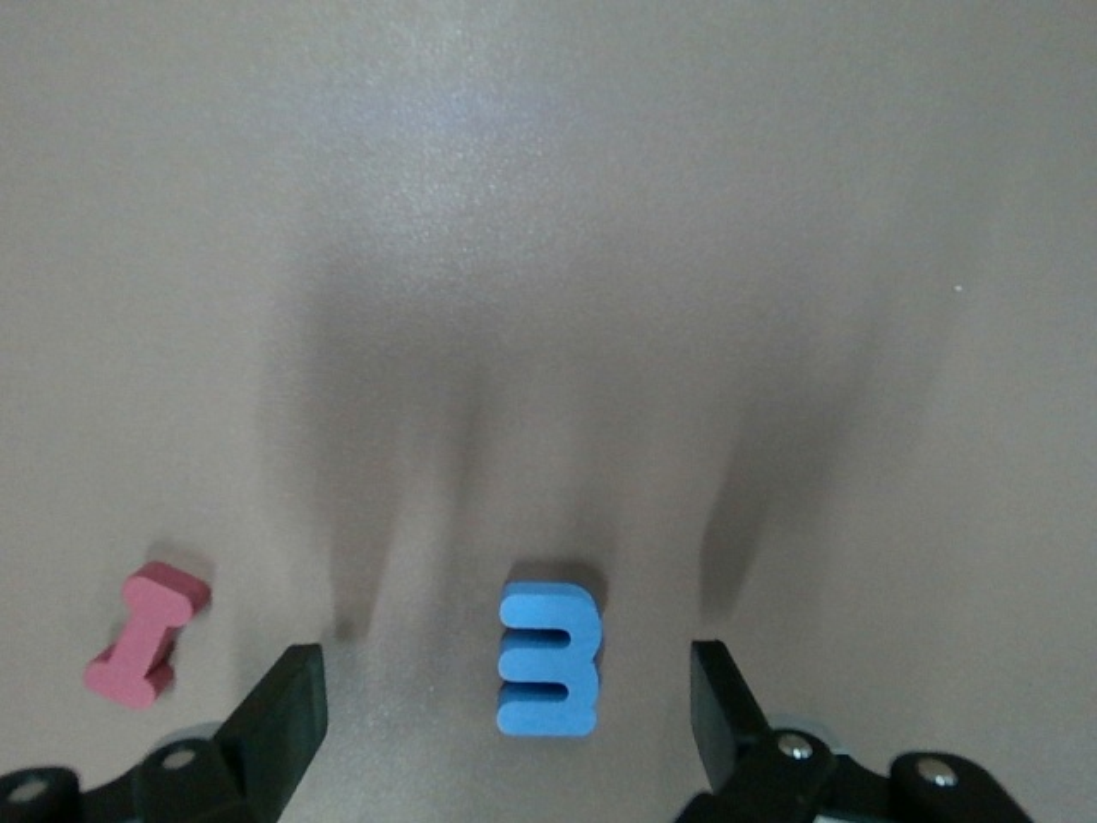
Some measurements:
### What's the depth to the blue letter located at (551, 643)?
6.4 inches.

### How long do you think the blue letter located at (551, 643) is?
1.5 inches.

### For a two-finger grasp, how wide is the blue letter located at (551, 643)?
0.9 inches.

